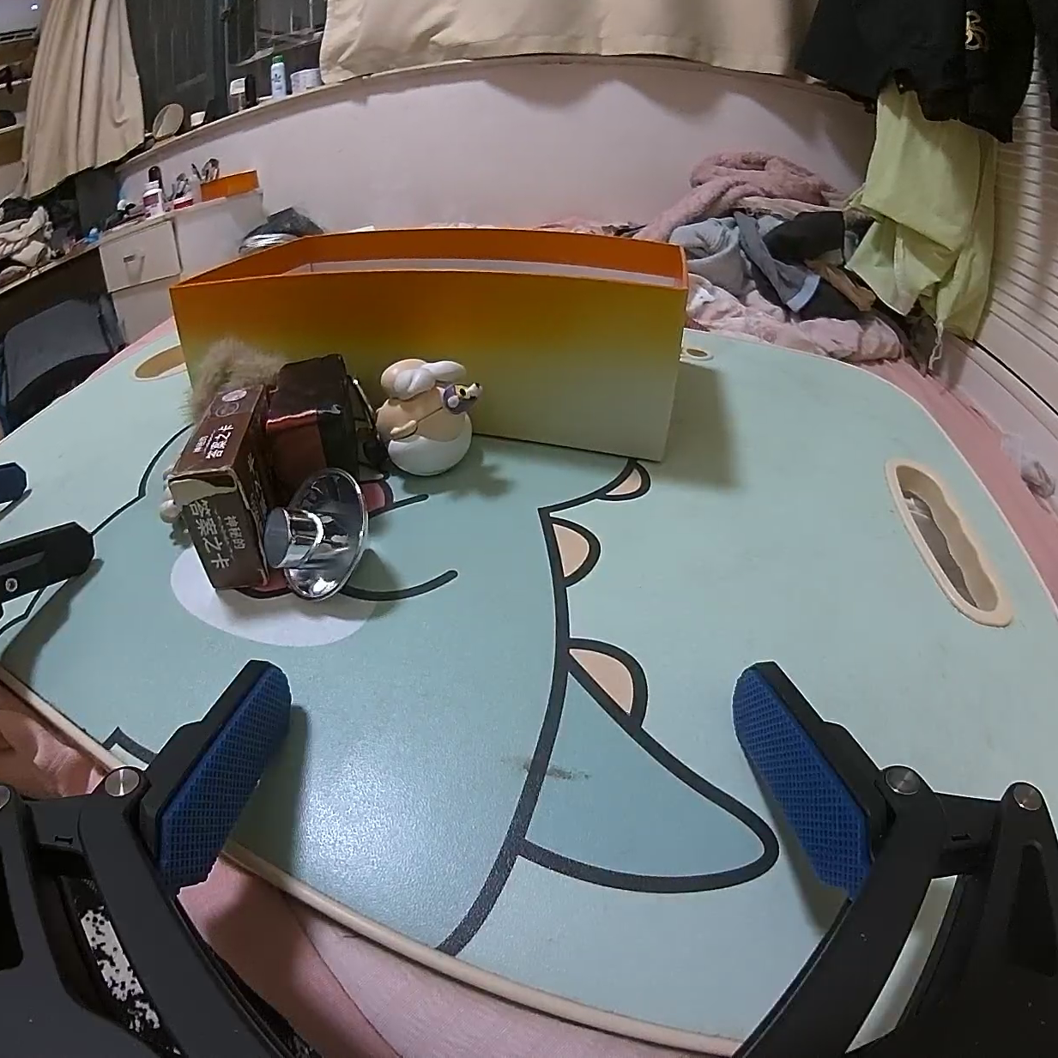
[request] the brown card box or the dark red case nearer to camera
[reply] brown card box
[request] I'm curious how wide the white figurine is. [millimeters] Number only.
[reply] 34
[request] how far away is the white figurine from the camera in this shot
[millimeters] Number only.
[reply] 176
